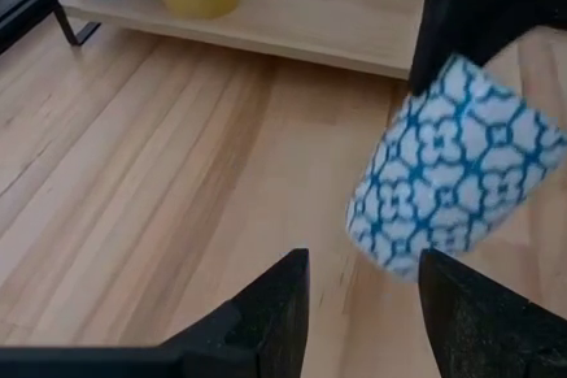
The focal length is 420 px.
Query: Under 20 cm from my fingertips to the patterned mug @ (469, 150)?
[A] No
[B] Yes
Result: B
